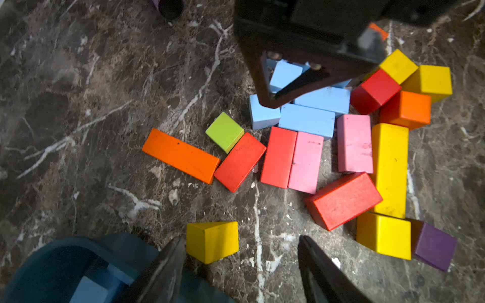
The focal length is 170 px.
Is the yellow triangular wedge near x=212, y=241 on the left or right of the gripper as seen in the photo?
left
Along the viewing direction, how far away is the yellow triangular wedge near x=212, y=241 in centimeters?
16.6
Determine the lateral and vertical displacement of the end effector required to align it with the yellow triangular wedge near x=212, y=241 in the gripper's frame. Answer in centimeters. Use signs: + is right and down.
-2.5, 6.4
